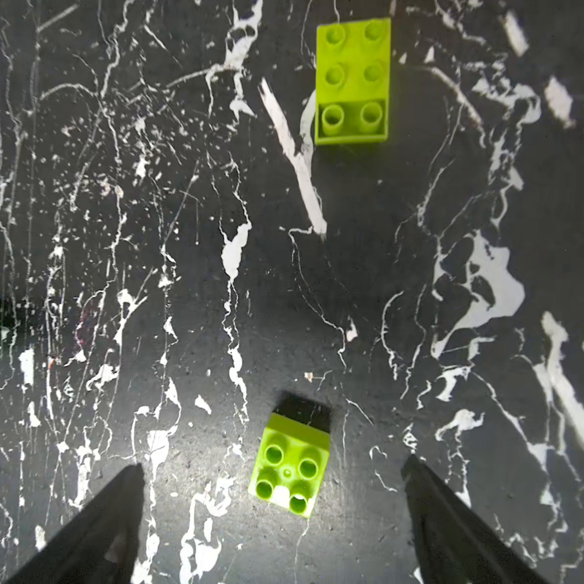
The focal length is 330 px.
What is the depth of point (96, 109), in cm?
18.6
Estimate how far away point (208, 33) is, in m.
0.174
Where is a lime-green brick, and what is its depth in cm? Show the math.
Position in the image: (353, 45)
Opposite edges: (316, 80), (389, 82)
Size in the image = √((389 - 316)² + (82 - 80)²) = 73 px
True size ≈ 3.2 cm
Depth = focal length · true size / size in the image = 330 · 3.2 / 73 = 14.5 cm
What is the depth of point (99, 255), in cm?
18.7
